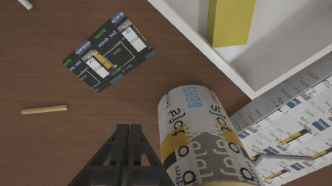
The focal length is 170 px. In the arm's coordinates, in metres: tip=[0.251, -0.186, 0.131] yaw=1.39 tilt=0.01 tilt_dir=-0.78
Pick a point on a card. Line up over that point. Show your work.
Card: pixel (109, 53)
Where the gripper would land: (135, 69)
Offset right in the image ≈ -0.026 m
Offset up in the image ≈ 0.021 m
Image right, in the arm's axes = (cos(yaw), sin(yaw)) = (cos(1.39), sin(1.39)) = (0.180, 0.984)
Image up, in the arm's axes = (-sin(yaw), cos(yaw)) = (-0.984, 0.180)
Move = offset right · image right + offset up · image up = -0.026 · (0.180, 0.984) + 0.021 · (-0.984, 0.180) = (-0.025, -0.022) m
New position = tip + move = (0.251, -0.186) + (-0.025, -0.022) = (0.226, -0.208) m
Distance to move = √((-0.025)² + (-0.022)²) = 0.033 m
Lined up to begin with (within 0.02 m)? 0.033 ≥ 0.02, so no
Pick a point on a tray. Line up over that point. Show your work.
Tray: pixel (278, 11)
Where the gripper would land: (135, 69)
Offset right in the image ≈ 0.127 m
Offset up in the image ≈ 0.064 m
Image right, in the arm's axes = (cos(yaw), sin(yaw)) = (cos(1.39), sin(1.39)) = (0.180, 0.984)
Image up, in the arm's axes = (-sin(yaw), cos(yaw)) = (-0.984, 0.180)
Move = offset right · image right + offset up · image up = 0.127 · (0.180, 0.984) + 0.064 · (-0.984, 0.180) = (-0.040, 0.136) m
New position = tip + move = (0.251, -0.186) + (-0.040, 0.136) = (0.211, -0.050) m
Distance to move = √((-0.040)² + 0.136²) = 0.142 m
Lined up to begin with (within 0.02 m)? 0.142 ≥ 0.02, so no
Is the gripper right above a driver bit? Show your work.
Driver bit: pixel (45, 109)
Where the gripper would land: (135, 69)
Offset right in the image ≈ -0.113 m
Offset up in the image ≈ -0.056 m
Image right, in the arm's axes = (cos(yaw), sin(yaw)) = (cos(1.39), sin(1.39)) = (0.180, 0.984)
Image up, in the arm's axes = (-sin(yaw), cos(yaw)) = (-0.984, 0.180)
Move = offset right · image right + offset up · image up = -0.113 · (0.180, 0.984) + (-0.056) · (-0.984, 0.180) = (0.035, -0.121) m
New position = tip + move = (0.251, -0.186) + (0.035, -0.121) = (0.286, -0.307) m
Distance to move = √(0.035² + (-0.121)²) = 0.126 m
Lined up (within 0.02 m)? 0.126 ≥ 0.02, so no
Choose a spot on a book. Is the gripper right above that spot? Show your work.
Book: pixel (290, 124)
Where the gripper would land: (135, 69)
Offset right in the image ≈ 0.177 m
Offset up in the image ≈ -0.054 m
Image right, in the arm's axes = (cos(yaw), sin(yaw)) = (cos(1.39), sin(1.39)) = (0.180, 0.984)
Image up, in the arm's axes = (-sin(yaw), cos(yaw)) = (-0.984, 0.180)
Move = offset right · image right + offset up · image up = 0.177 · (0.180, 0.984) + (-0.054) · (-0.984, 0.180) = (0.085, 0.164) m
New position = tip + move = (0.251, -0.186) + (0.085, 0.164) = (0.336, -0.022) m
Distance to move = √(0.085² + 0.164²) = 0.185 m
Lined up (within 0.02 m)? 0.185 ≥ 0.02, so no
